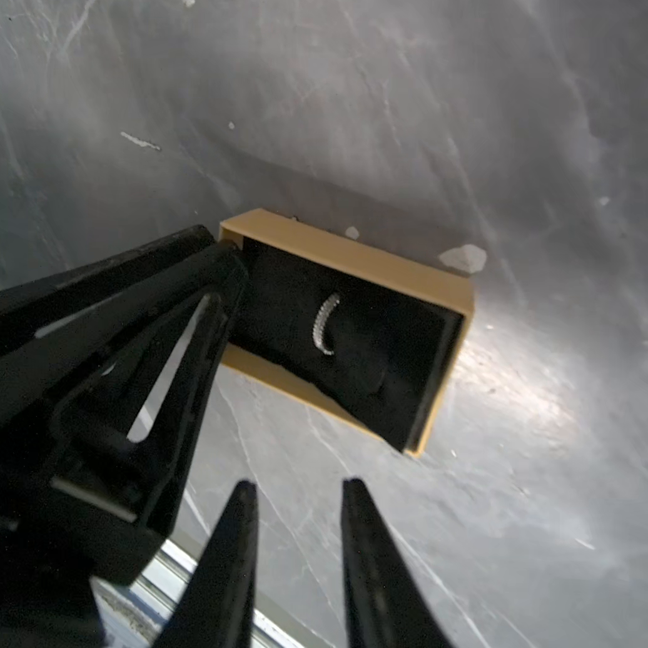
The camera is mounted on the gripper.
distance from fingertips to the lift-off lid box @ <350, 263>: 2.6 inches.
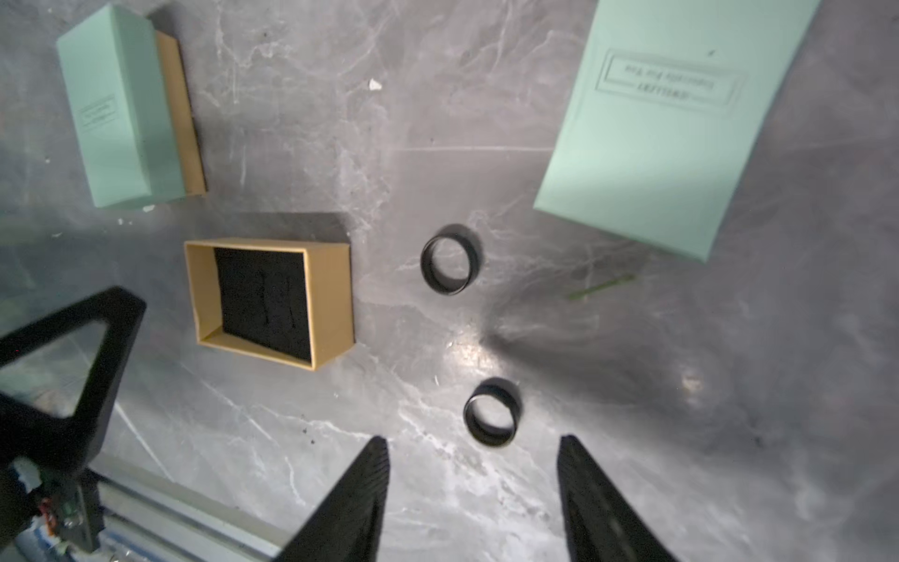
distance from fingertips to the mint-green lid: 4.2 inches.
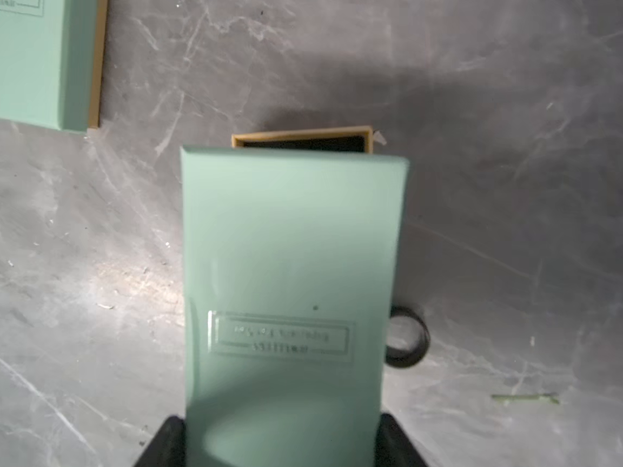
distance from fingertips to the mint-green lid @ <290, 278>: 1.7 inches.
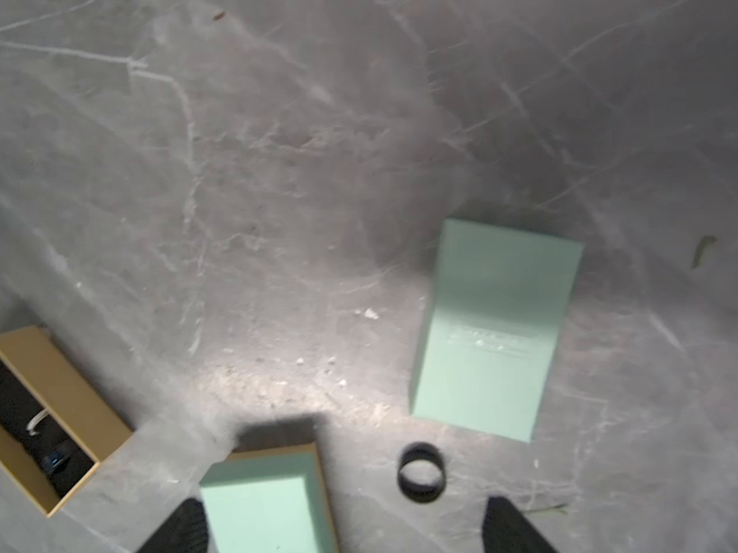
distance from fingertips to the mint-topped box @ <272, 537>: 3.9 inches.
